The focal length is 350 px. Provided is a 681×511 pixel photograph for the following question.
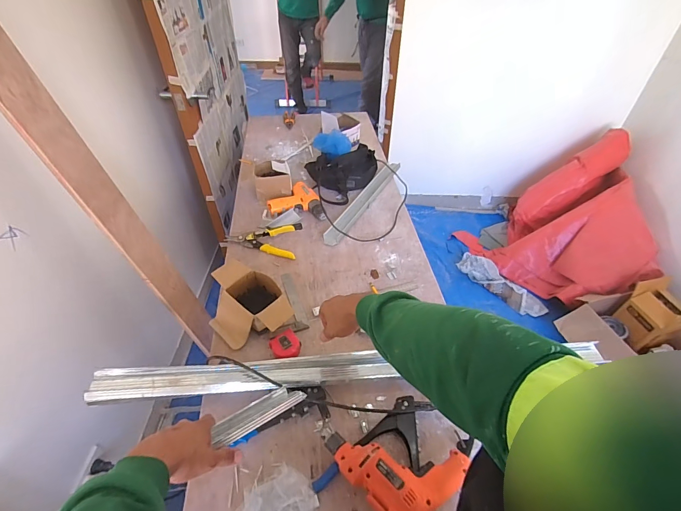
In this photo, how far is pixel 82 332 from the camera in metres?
0.99

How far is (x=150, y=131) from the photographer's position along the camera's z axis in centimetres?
123.1

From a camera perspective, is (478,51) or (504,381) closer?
(504,381)

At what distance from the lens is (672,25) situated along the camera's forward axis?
148.7 cm

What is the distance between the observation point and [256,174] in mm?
1191

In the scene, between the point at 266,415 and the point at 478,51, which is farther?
the point at 478,51

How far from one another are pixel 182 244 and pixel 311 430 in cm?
109.3

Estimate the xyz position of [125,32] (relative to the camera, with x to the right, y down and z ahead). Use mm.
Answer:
(-642, -665, 1044)

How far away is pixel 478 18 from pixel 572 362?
2.09 m

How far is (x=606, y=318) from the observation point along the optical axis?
1550mm

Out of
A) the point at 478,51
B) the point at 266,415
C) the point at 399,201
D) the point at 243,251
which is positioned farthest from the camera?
the point at 478,51

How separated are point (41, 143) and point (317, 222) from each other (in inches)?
27.07

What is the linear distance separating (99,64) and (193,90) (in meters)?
0.26

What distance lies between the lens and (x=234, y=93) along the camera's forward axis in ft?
5.28

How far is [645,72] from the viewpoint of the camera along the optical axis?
65.03 inches

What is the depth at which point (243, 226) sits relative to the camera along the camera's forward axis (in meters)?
1.11

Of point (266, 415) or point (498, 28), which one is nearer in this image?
point (266, 415)

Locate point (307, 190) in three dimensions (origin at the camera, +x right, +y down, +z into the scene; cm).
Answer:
(-11.3, -21.9, 118.3)

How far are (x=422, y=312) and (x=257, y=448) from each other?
19.03 inches

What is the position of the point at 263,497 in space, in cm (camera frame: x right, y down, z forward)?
(-12.8, 40.3, 58.3)

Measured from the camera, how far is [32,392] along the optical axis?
829 mm

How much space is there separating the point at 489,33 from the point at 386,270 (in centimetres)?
160.7

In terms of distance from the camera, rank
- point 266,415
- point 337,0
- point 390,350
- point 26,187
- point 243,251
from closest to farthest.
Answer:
point 390,350 → point 266,415 → point 26,187 → point 243,251 → point 337,0
